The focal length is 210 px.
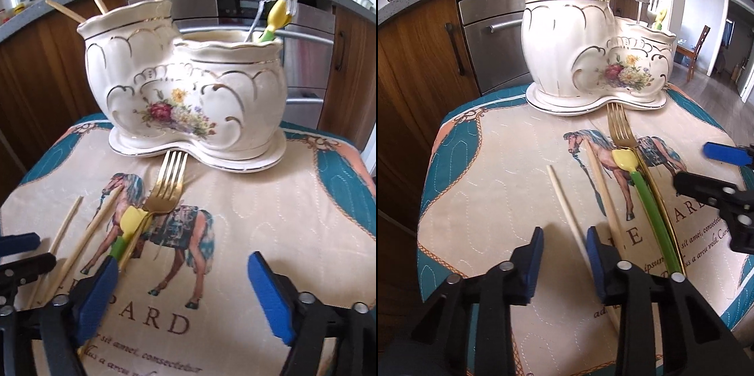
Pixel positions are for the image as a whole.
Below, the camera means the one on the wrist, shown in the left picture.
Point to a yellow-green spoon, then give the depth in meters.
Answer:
(129, 223), 0.159 meters

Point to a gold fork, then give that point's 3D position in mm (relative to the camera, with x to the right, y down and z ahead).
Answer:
(169, 183), at (-16, -5, 187)

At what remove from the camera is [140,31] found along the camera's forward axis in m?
0.115

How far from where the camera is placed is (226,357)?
0.293ft

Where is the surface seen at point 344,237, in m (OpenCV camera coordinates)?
(0.125, 0.036, 0.128)

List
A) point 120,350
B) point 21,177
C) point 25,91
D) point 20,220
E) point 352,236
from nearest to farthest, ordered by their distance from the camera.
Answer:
point 120,350
point 352,236
point 20,220
point 25,91
point 21,177

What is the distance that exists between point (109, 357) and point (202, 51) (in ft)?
0.652

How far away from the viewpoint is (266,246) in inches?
5.35

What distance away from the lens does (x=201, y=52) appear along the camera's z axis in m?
0.109

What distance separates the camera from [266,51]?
10.2cm

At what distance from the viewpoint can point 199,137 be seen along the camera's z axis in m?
0.165

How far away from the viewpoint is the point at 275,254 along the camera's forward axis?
0.131 m

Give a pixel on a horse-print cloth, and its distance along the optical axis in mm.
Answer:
(285,223), 145 mm

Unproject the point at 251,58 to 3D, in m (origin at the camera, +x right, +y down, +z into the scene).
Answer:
(0.039, -0.079, 0.105)

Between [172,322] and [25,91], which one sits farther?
[25,91]

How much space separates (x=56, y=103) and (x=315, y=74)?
0.761 m

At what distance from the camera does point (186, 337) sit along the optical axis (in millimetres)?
101

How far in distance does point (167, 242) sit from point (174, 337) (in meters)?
0.068

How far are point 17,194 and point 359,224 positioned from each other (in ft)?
1.236

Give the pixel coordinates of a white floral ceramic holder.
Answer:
(183, 91)

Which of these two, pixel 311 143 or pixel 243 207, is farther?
pixel 311 143
